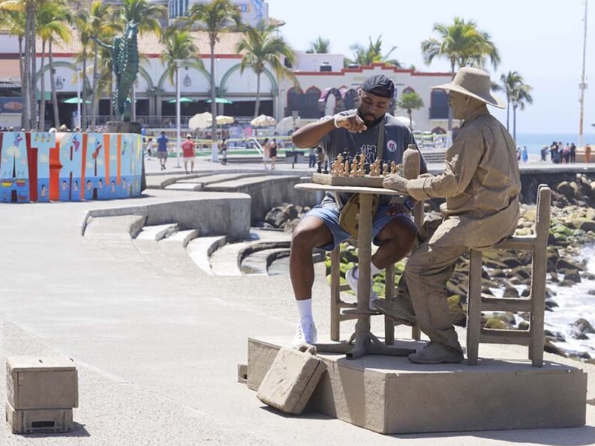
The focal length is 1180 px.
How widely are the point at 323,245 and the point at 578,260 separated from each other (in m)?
27.9

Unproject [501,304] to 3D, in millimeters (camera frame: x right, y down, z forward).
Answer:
(1141, 454, 6639)

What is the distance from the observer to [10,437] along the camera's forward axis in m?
5.98

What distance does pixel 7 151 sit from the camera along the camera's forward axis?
23950 millimetres

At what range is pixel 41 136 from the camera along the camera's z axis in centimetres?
2449

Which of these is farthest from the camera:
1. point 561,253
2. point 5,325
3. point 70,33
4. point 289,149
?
point 70,33

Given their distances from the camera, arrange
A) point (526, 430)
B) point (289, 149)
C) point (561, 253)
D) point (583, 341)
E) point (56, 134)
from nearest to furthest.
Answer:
point (526, 430)
point (583, 341)
point (56, 134)
point (561, 253)
point (289, 149)

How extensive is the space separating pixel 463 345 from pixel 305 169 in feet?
123

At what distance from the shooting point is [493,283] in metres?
26.2

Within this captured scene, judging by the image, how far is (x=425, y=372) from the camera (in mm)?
6320

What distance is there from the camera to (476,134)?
21.2ft

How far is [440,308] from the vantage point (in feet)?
21.9

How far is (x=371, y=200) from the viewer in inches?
271

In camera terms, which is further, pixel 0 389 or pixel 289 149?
pixel 289 149

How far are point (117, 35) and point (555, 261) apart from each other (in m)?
50.4

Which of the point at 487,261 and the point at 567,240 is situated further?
the point at 567,240

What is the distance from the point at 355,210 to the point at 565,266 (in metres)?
24.7

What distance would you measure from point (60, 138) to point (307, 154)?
3149 cm

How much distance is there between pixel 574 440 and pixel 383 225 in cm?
170

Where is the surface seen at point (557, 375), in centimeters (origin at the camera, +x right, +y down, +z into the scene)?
(143, 84, 655)

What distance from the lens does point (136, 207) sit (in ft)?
74.9

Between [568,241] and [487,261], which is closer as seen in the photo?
[487,261]

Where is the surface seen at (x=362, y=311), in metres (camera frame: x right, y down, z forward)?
(0.38, 0.52, 6.94)
